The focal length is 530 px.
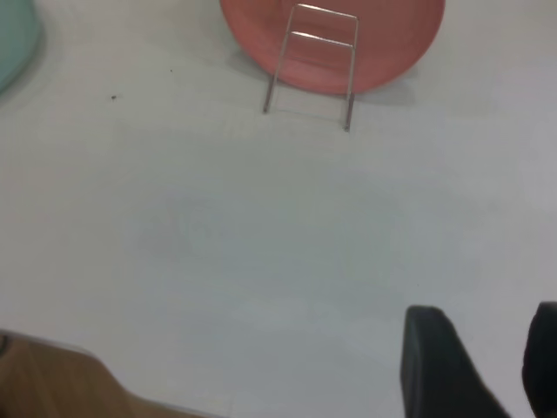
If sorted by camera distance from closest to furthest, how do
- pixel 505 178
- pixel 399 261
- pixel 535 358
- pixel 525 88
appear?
pixel 535 358 → pixel 399 261 → pixel 505 178 → pixel 525 88

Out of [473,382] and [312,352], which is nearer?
[473,382]

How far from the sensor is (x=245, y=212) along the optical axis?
48.4 centimetres

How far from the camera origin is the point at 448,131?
543 millimetres

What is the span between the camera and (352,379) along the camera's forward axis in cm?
42.0

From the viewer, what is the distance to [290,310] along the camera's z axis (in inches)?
17.44

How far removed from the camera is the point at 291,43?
1.788 ft

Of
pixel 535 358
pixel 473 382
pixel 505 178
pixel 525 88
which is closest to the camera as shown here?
pixel 473 382

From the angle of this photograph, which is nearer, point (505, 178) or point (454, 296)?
point (454, 296)

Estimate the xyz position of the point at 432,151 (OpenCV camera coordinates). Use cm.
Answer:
(15.8, -6.2, 53.0)

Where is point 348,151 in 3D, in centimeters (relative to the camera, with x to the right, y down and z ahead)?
(7.4, -6.2, 52.4)

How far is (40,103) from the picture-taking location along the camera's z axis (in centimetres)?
52.7

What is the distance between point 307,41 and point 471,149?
199 mm

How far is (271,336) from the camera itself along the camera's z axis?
16.99 inches

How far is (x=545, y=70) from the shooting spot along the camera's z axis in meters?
0.591

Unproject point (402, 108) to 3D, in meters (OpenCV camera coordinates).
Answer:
(0.134, -0.110, 0.554)

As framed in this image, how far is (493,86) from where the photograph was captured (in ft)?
1.887

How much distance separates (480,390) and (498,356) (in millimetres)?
386

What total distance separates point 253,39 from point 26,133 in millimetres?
239

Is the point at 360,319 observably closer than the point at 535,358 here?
No

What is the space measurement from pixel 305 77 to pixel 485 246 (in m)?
0.243

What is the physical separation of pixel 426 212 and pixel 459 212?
32 mm

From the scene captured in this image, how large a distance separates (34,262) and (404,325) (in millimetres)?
314
